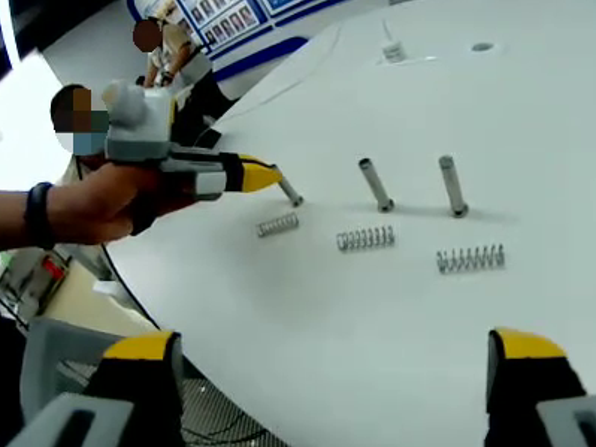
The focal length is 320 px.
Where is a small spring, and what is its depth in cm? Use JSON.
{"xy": [371, 236], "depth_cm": 28.2}
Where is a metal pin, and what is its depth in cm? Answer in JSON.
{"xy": [384, 202], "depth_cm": 29.6}
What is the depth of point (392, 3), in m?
1.77
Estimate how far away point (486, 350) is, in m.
0.17
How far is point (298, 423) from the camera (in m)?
0.18
